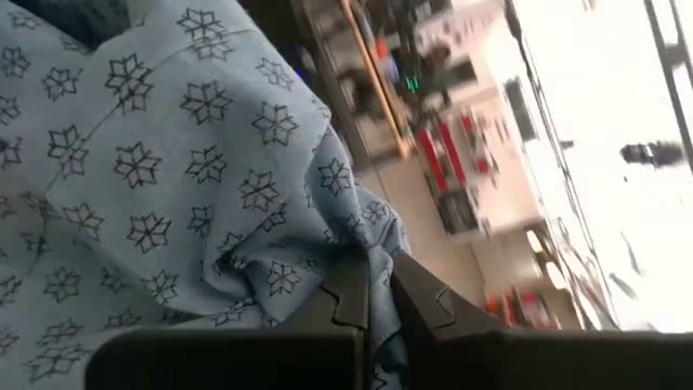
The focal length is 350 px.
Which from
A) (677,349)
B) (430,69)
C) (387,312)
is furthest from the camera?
(430,69)

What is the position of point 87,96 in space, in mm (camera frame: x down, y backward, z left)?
(-26, -87, 64)

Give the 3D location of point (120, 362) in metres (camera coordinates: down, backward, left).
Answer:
(0.016, -0.034, 0.022)

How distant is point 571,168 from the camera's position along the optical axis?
3117mm

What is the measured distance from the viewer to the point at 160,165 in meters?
0.09

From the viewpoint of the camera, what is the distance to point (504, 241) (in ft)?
10.77

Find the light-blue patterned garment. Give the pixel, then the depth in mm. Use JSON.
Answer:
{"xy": [162, 163], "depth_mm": 89}

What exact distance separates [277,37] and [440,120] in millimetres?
1652

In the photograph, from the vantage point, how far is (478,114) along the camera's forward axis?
3.06m

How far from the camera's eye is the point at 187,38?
86 mm

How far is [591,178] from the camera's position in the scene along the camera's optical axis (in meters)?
3.07

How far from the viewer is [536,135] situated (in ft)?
10.16

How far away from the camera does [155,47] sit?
0.281 ft

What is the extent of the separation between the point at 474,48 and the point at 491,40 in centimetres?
14.7

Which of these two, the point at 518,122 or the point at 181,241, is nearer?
the point at 181,241

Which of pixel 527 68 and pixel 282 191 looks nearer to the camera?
pixel 282 191

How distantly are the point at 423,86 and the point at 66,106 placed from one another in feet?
10.37

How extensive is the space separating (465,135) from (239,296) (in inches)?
128.77
